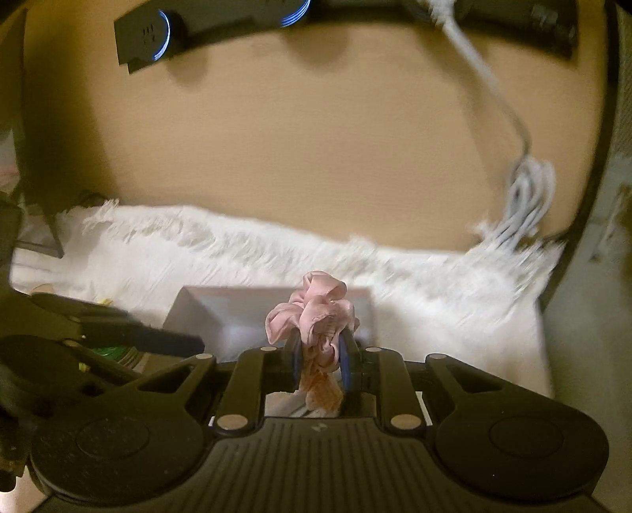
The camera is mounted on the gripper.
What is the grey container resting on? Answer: A white fringed cloth
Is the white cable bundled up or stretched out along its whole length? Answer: Part of the white cable is gathered into a bundle.
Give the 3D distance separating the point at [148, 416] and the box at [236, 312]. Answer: About 248 mm, straight-line.
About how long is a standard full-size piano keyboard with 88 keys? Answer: An 88-key piano keyboard is about 1.2 metres long.
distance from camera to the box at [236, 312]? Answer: 294 mm from the camera.
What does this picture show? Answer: A black gripper holds a pink scrunchie over a pale grey container on a white fringed cloth, with a bundled white cable lying on a tan surface beyond.
